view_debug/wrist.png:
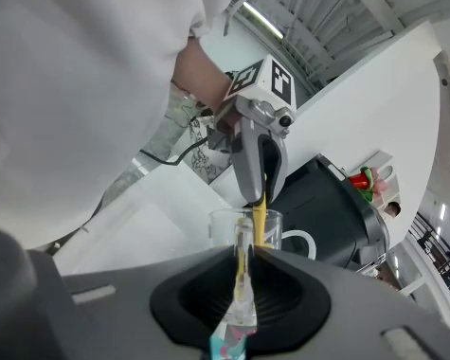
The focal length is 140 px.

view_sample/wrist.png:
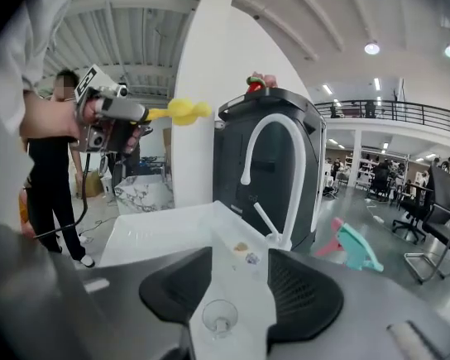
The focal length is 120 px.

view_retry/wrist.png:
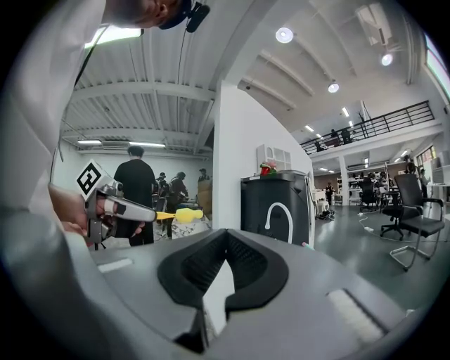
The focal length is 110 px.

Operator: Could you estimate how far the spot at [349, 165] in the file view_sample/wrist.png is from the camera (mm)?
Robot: 3558
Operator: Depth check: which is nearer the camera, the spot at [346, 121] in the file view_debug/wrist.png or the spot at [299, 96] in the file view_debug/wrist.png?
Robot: spot at [346, 121] in the file view_debug/wrist.png
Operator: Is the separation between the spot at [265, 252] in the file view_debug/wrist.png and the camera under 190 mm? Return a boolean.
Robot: true
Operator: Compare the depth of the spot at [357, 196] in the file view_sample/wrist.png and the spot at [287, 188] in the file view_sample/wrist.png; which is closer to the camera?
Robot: spot at [287, 188] in the file view_sample/wrist.png
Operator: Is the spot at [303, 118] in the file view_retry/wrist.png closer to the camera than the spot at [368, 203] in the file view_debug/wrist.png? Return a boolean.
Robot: false
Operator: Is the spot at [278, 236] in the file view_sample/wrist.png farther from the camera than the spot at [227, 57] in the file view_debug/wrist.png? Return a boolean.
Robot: false
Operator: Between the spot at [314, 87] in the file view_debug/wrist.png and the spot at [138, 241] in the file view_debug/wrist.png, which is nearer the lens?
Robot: spot at [138, 241] in the file view_debug/wrist.png
